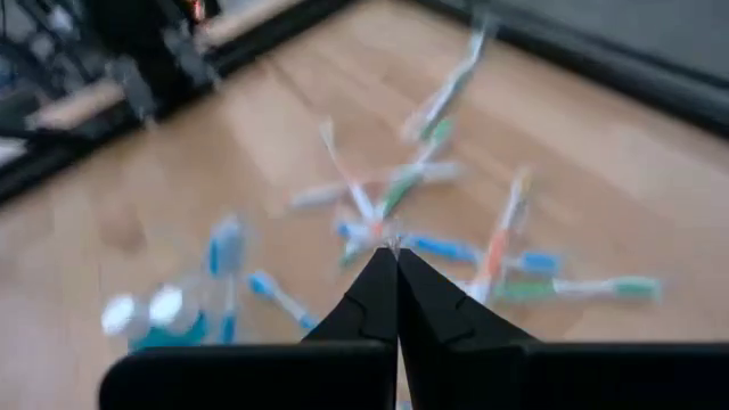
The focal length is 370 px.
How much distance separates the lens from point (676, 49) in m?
0.409

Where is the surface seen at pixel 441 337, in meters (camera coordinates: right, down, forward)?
(0.013, 0.023, 0.061)

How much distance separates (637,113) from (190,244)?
46.5 cm

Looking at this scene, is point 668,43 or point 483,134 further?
point 668,43

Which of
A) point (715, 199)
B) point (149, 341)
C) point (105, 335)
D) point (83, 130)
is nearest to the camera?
point (149, 341)

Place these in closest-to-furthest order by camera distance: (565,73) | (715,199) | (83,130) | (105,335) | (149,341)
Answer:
(149,341) → (715,199) → (105,335) → (565,73) → (83,130)

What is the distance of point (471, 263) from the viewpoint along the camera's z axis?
0.304 meters

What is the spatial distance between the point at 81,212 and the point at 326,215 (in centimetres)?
31.5

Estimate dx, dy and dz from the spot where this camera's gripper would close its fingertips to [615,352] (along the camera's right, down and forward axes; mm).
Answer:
(14, -4, -74)

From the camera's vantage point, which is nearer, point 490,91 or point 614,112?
point 614,112

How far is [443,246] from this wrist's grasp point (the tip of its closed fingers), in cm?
21.5

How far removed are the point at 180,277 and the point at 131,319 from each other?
5.08 inches

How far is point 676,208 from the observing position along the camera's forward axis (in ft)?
0.971

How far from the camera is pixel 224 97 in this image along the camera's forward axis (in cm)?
52.1

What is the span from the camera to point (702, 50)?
404 mm

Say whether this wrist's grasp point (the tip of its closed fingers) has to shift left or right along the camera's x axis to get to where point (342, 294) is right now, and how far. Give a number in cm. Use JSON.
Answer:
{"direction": "left", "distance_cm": 2.8}

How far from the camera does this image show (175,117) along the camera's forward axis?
51.7 cm

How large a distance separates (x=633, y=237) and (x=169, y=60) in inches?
22.13

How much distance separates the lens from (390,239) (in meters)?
0.330

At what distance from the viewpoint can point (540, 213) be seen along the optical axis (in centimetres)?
31.8

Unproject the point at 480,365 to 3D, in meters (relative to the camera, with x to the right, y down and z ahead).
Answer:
(0.015, 0.021, 0.048)

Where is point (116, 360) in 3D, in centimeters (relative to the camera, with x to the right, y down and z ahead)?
(-21.5, 13.9, 32.1)

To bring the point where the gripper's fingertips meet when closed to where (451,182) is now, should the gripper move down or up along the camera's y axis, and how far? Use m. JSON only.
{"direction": "up", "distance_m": 0.037}

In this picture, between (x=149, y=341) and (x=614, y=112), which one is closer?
(x=149, y=341)

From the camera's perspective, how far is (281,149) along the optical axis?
433mm

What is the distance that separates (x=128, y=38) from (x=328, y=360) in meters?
0.549

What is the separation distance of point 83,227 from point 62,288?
7.8cm
